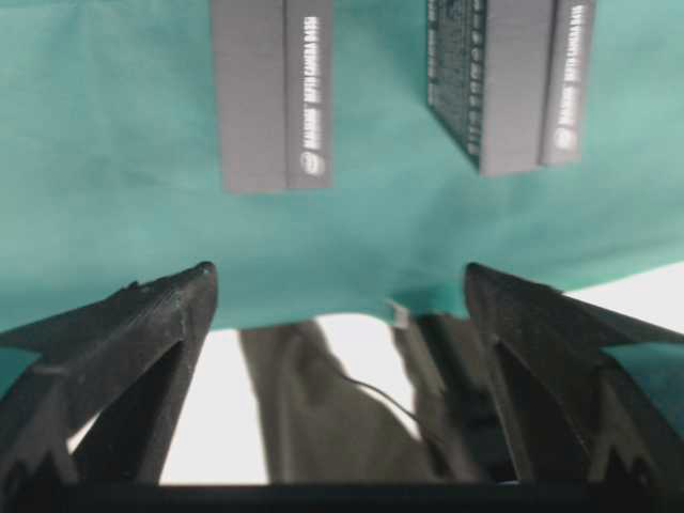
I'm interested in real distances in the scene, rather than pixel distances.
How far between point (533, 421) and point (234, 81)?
21.5 centimetres

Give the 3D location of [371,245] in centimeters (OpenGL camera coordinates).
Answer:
(2.7, 0.4, -46.6)

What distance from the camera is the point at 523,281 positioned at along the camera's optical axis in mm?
142

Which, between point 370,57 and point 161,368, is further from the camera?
point 370,57

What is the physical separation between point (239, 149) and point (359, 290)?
0.648ft

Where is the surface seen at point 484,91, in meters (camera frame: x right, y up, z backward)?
(0.075, 0.078, -0.332)

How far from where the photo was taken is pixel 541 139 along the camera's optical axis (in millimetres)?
352

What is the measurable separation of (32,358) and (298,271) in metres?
0.369

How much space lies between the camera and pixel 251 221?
440 millimetres

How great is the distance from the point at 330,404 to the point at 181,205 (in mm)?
195

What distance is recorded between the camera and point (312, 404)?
0.517 metres

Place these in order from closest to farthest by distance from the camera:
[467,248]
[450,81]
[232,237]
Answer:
[450,81]
[232,237]
[467,248]

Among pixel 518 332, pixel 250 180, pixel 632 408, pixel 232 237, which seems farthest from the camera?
pixel 232 237

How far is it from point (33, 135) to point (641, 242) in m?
0.433

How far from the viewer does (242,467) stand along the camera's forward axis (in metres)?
0.560

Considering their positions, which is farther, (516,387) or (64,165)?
(64,165)

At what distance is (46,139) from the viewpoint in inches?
15.13

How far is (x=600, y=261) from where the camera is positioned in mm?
520

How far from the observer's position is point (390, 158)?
43.5 centimetres

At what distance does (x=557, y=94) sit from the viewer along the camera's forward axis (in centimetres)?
33.9

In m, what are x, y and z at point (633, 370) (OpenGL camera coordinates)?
(0.042, -0.017, -0.094)

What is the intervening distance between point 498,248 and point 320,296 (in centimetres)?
13.3
